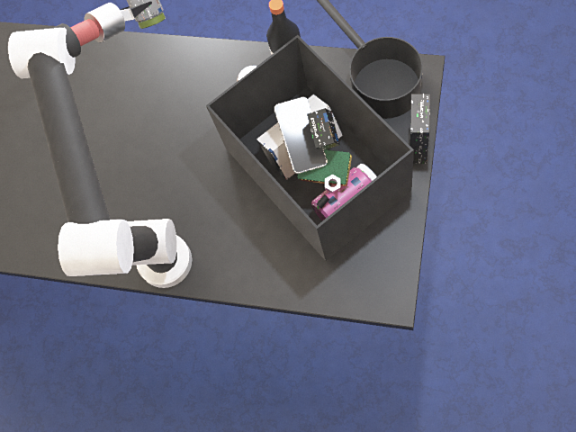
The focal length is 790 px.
- the box located at (323, 129)–the phone located at (299, 135) distance: 8 cm
- est. distance the jar located at (148, 13) to the pot located at (382, 69): 58 cm
- real distance the surface at (283, 218) to the surface at (451, 148): 120 cm
- range to the jar located at (148, 13): 176 cm
- the pot located at (382, 69) camera depth: 194 cm
- range the surface at (364, 172) to the surface at (564, 235): 121 cm
- deeper object, the box located at (323, 129) vs the surface at (53, 332): The surface at (53, 332)
- real distance the surface at (504, 147) to the surface at (53, 332): 174 cm
